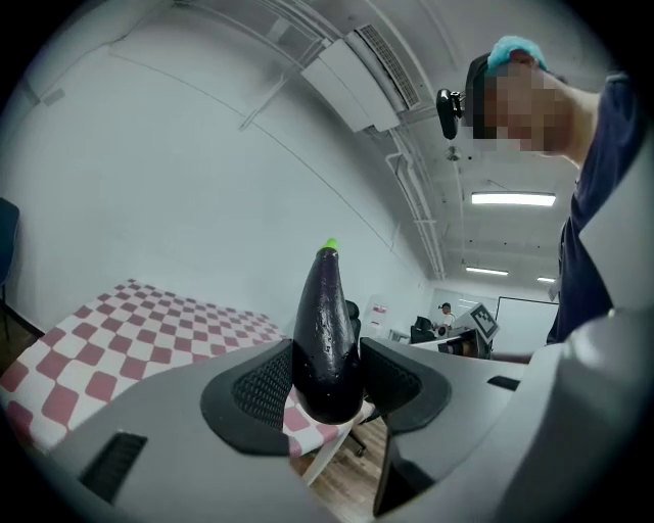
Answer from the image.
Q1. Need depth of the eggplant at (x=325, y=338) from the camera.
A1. 10.1cm.

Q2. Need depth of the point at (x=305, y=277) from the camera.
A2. 141.3cm.

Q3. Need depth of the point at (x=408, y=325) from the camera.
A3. 381.1cm.

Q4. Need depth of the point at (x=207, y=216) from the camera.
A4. 84.1cm.

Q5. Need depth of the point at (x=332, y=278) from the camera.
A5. 12.8cm.

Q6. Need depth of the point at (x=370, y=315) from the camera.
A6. 209.6cm.

